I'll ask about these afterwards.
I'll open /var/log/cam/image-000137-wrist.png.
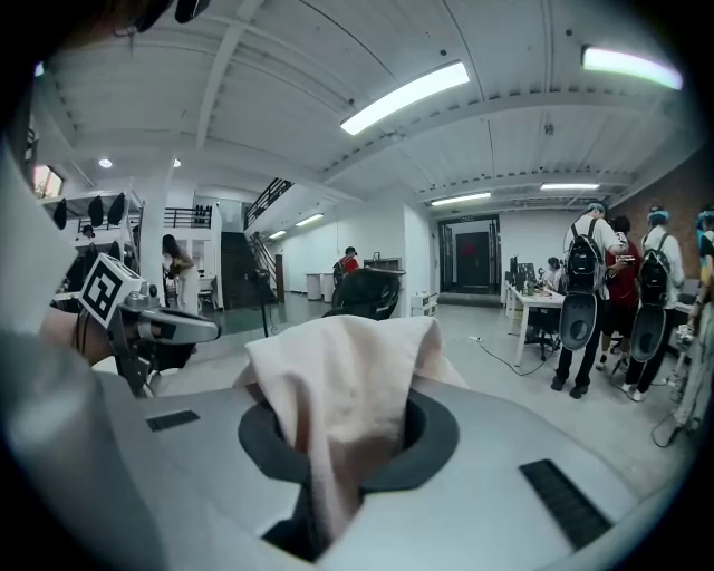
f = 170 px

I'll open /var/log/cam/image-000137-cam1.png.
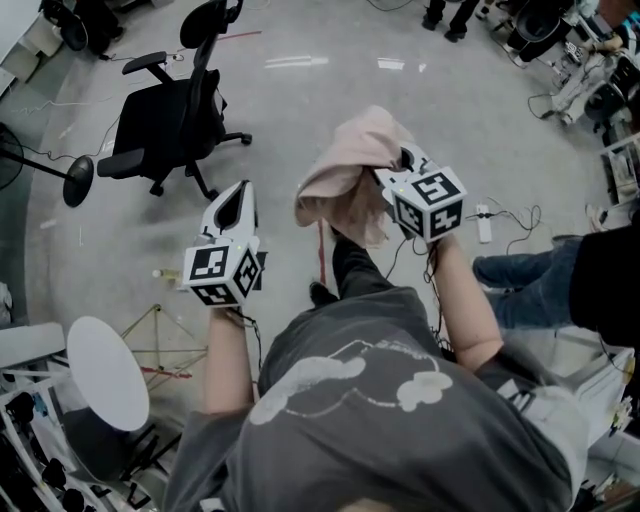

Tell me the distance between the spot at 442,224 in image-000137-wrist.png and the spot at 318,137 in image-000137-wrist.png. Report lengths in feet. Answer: ~14.9 ft
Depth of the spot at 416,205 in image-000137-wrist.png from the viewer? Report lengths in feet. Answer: ~12.1 ft
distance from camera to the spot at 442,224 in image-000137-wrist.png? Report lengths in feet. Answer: ~16.3 ft
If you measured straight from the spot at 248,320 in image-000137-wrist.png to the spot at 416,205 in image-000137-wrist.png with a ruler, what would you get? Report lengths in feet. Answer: ~14.0 ft
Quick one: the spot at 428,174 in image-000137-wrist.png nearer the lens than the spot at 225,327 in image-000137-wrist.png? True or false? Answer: false
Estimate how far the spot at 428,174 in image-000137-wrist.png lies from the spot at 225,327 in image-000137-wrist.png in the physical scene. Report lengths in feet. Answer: ~14.5 ft
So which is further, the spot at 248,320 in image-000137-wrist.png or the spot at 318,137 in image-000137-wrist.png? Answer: the spot at 248,320 in image-000137-wrist.png
